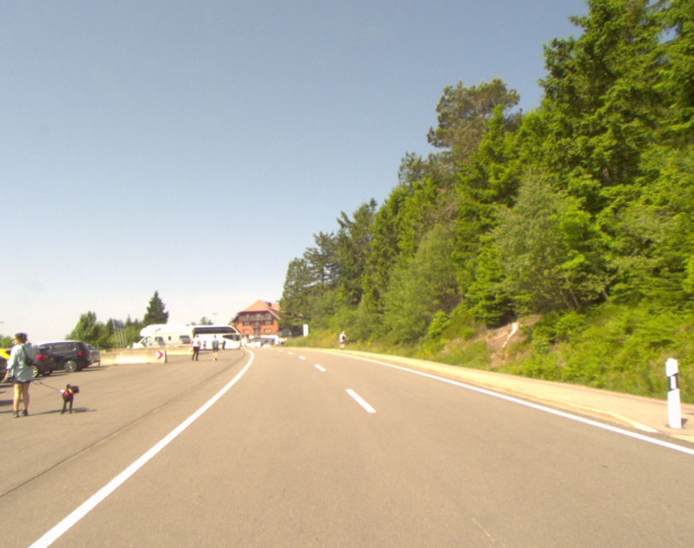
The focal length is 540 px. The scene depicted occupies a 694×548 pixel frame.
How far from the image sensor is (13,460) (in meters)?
6.98

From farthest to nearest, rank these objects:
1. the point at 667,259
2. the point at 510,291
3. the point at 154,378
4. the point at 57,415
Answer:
the point at 510,291 > the point at 154,378 > the point at 667,259 > the point at 57,415

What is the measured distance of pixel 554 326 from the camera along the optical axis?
20559mm

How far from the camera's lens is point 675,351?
46.4ft

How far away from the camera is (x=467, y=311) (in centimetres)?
3246

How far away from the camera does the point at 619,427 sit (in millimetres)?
8937

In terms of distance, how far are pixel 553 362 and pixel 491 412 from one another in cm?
715

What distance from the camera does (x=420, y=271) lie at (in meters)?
35.6

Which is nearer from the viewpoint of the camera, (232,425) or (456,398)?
(232,425)

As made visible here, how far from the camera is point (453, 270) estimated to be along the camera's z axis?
3448cm

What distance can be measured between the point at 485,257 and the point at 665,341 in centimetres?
1558

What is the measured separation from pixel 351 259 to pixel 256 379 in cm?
5546

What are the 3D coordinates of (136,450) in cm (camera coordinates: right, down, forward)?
(-315, 262, 751)

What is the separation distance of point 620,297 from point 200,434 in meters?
16.7

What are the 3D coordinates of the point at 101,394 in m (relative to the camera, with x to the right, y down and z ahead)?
(-7.59, 3.67, 15.58)

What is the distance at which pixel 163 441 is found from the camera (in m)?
8.06

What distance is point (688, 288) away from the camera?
15227mm

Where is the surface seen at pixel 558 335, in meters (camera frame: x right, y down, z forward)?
(7.59, 2.35, 20.27)

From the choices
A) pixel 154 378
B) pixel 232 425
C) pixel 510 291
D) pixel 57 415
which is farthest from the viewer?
pixel 510 291

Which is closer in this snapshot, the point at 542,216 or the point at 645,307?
the point at 645,307

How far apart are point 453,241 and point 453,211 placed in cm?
447

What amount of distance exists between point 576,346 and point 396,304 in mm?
24184

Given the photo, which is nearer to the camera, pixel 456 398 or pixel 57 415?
pixel 57 415
